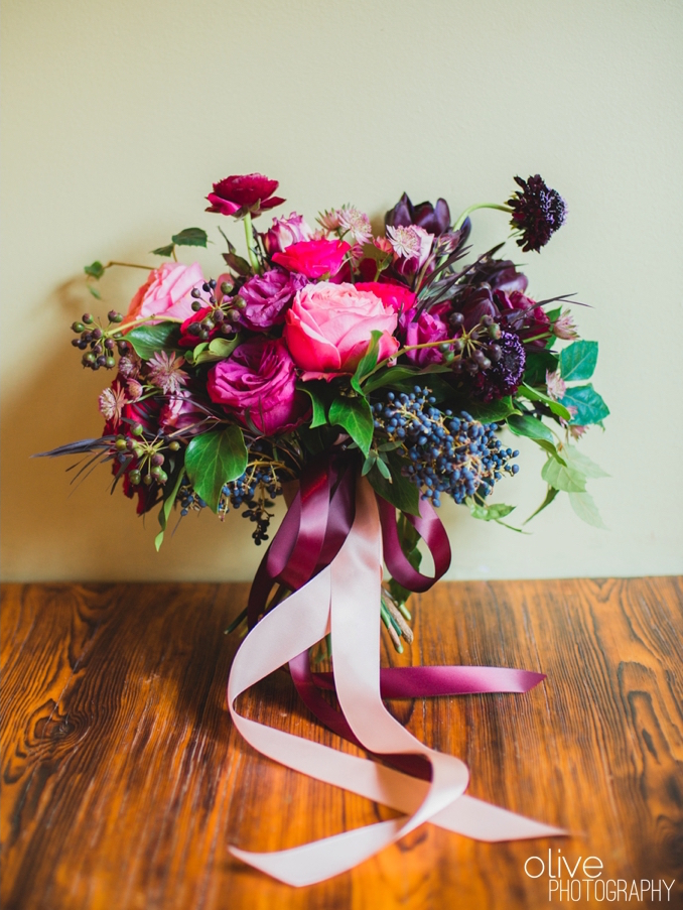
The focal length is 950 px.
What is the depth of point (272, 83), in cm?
79.2
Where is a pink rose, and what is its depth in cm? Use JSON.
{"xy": [336, 329], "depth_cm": 62.6}
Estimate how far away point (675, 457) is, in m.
0.858
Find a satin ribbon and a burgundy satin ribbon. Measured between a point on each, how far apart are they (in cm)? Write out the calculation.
Satin ribbon: at (361, 708), depth ≈ 67.4 cm
Burgundy satin ribbon: at (317, 552), depth ≈ 69.2 cm
Offset across the image ≈ 11.3 cm
Depth offset = 69.2 − 67.4 = 1.8 cm
Straight-line distance = √(offset across the image² + depth offset²) = √(11.3² + 1.8²) = 11.4 cm
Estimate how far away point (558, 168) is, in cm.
79.6
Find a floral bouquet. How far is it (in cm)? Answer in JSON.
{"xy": [348, 456], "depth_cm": 71.9}
